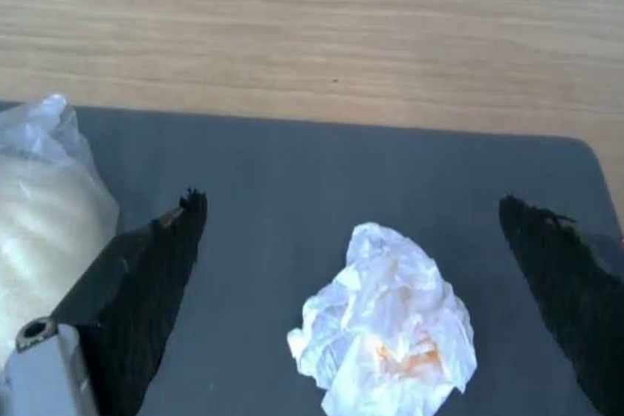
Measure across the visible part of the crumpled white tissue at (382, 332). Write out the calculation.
Physical span ≈ 7.9 cm
Opposite edges: (313, 379), (451, 286)
Apparent span = √((451 − 313)² + (379 − 286)²) = 166 px
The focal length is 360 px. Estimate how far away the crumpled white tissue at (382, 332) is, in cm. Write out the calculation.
Depth = focal length × physical span / apparent span = 360 × 7.9 / 166 = 17.1 cm
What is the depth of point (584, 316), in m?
0.088
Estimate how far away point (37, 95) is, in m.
0.223
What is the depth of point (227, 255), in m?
0.196
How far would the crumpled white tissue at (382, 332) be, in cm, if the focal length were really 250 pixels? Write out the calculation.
Depth = focal length × physical span / apparent span = 250 × 7.9 / 166 = 11.9 cm
